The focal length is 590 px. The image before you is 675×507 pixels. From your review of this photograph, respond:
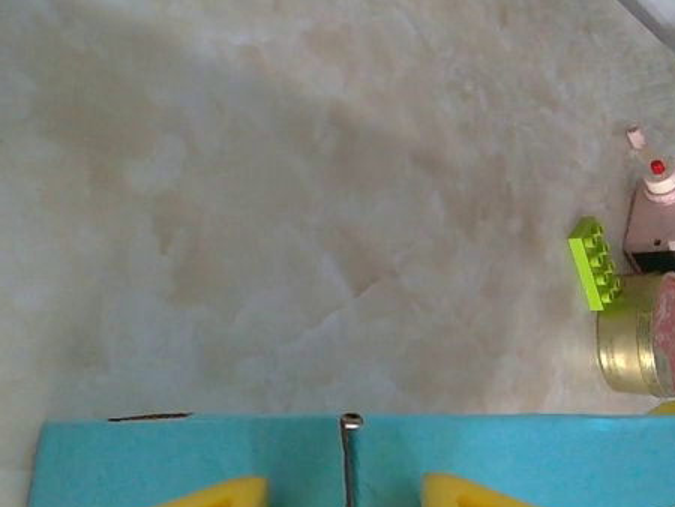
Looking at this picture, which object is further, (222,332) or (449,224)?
(449,224)

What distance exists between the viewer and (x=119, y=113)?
19.7cm

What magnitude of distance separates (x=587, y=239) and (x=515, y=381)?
125 millimetres

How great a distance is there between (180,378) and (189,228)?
53 millimetres

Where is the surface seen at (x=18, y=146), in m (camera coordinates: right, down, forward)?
(-0.094, -0.031, 0.174)

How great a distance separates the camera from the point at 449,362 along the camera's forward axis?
31.2cm

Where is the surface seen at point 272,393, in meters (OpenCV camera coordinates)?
(-0.026, 0.055, 0.230)

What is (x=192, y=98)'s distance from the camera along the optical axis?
21.7 centimetres

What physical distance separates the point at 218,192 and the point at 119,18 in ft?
0.22

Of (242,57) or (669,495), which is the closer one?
(669,495)

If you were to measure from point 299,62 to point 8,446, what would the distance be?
18.1 centimetres

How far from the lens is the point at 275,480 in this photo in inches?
3.66

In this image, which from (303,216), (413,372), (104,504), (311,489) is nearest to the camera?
(311,489)

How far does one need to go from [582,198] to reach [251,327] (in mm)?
312

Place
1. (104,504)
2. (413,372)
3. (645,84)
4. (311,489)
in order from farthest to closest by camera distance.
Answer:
(645,84) → (413,372) → (104,504) → (311,489)

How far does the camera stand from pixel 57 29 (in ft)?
0.61

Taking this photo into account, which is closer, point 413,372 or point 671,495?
point 671,495

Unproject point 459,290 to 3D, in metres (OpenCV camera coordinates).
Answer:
(0.067, 0.020, 0.324)

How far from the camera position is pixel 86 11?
19.2 cm

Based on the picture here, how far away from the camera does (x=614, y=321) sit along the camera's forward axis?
439 millimetres

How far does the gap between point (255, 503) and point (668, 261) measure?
482mm

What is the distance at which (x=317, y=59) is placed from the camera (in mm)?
262

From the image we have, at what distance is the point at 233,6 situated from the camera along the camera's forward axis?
0.23 m
